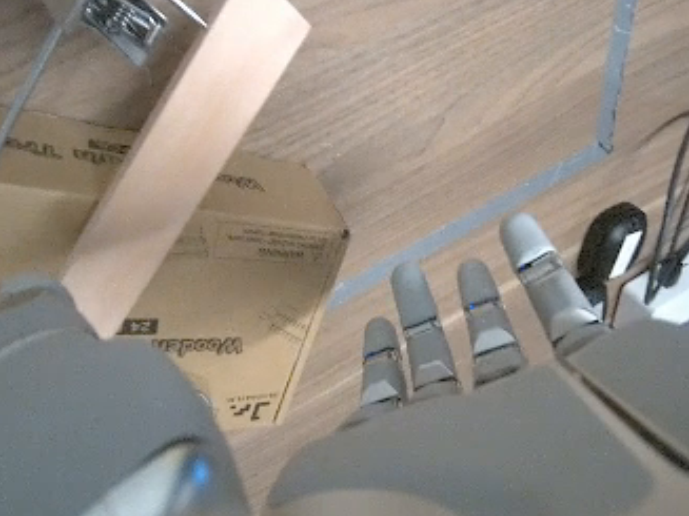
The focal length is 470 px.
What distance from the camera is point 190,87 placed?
17.0 cm

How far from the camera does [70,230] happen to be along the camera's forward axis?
18.3 centimetres

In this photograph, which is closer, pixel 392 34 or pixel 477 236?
pixel 392 34

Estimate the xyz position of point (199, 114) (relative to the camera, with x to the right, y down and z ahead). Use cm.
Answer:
(-5.3, -4.8, 17.6)

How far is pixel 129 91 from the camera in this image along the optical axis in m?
0.23

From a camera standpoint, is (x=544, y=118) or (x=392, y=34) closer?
(x=392, y=34)

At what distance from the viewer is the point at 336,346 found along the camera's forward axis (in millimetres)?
390

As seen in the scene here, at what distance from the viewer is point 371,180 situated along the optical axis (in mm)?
311

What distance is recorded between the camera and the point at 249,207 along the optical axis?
0.710 ft

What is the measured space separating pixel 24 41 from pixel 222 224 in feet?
0.35

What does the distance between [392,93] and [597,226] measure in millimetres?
264

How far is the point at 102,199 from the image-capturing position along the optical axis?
0.18m

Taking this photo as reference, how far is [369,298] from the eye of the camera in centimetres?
37.3

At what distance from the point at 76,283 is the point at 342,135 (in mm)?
163

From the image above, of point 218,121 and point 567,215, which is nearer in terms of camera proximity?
point 218,121

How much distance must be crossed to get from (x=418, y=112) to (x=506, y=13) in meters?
0.07

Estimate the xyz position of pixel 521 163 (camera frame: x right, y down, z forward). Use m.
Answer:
(0.136, -0.066, 0.358)

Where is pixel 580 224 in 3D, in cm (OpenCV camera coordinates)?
(22.0, -2.8, 43.2)

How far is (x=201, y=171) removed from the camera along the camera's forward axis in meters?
0.19

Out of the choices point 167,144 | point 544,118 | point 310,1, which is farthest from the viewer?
point 544,118

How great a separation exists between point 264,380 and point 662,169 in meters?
0.41

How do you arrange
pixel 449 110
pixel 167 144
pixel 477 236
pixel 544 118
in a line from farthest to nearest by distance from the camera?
pixel 477 236 > pixel 544 118 > pixel 449 110 > pixel 167 144

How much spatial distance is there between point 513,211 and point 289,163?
202 millimetres
